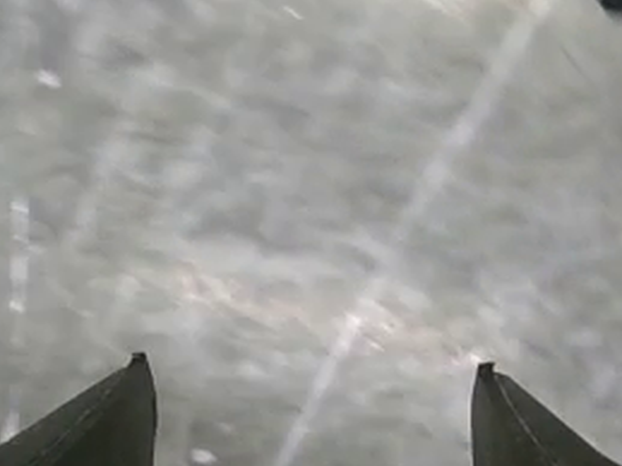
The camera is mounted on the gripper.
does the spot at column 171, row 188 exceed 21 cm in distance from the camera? Yes
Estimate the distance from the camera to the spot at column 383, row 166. 28.6 cm
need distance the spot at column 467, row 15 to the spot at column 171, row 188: 11.4 cm
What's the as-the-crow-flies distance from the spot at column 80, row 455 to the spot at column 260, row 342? 20.3 cm
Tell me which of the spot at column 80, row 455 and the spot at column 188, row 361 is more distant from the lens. The spot at column 188, row 361
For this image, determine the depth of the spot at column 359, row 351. 29.7 cm
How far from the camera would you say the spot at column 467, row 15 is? 27.0 cm
